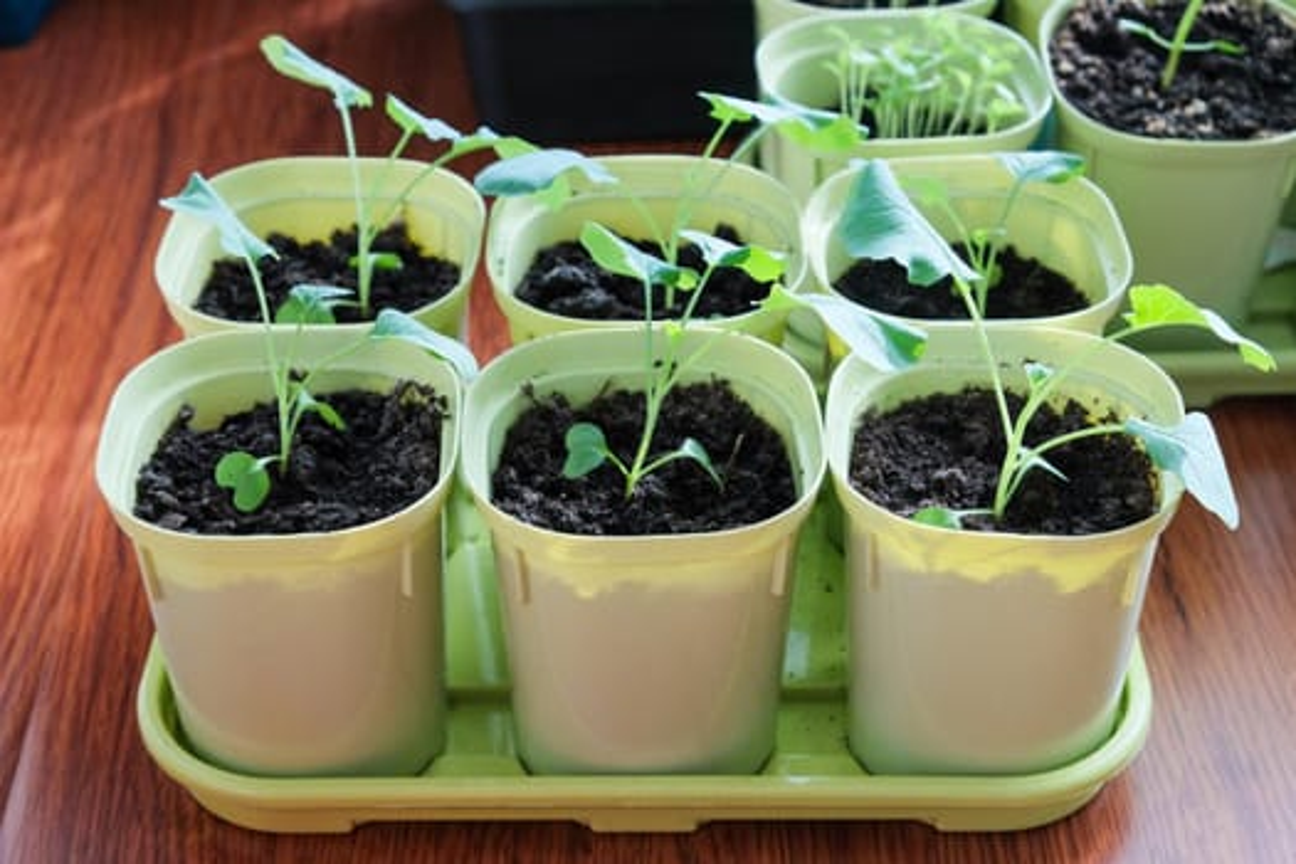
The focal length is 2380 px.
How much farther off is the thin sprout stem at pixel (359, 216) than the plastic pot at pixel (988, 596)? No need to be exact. 10 centimetres
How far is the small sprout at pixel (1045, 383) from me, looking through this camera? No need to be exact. 57 centimetres
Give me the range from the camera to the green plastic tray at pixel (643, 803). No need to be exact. 59 centimetres
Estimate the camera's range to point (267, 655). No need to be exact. 57 centimetres
